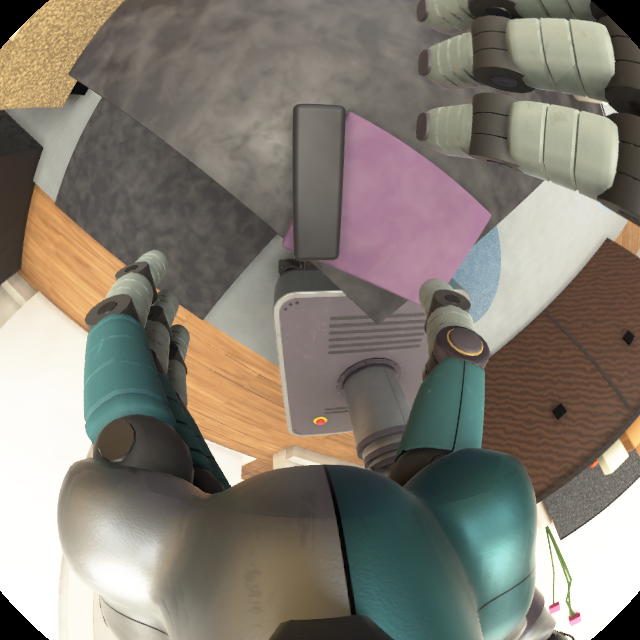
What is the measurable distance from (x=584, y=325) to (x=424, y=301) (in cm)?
145.3

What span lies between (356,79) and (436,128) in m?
0.26

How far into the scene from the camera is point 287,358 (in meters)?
0.66

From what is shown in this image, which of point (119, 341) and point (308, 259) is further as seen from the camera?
point (308, 259)

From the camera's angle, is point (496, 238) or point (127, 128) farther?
point (496, 238)

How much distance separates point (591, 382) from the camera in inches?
26.35

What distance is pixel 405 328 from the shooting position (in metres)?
0.64

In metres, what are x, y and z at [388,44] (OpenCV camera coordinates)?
(0.089, -0.359, 0.178)

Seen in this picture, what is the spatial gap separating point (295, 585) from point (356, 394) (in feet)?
2.16

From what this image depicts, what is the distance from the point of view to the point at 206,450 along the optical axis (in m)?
0.12

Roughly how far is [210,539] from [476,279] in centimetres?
112.1

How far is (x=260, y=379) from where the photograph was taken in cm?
113.2

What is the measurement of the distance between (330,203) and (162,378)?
0.832ft

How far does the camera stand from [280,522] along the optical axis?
2.8 cm

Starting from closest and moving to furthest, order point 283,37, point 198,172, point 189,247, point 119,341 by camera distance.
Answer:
1. point 119,341
2. point 283,37
3. point 198,172
4. point 189,247

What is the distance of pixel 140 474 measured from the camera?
1.46 inches

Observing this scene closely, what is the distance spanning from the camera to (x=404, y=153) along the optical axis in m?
0.26

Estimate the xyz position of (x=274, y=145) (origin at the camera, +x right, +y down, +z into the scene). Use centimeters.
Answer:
(-5.7, -21.8, 26.0)

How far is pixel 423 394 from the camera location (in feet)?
0.36

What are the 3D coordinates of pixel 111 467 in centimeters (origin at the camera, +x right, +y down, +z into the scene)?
(-4.5, 3.2, 3.5)

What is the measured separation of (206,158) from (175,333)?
22.7 centimetres

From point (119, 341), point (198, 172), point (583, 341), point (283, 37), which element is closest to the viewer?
point (119, 341)
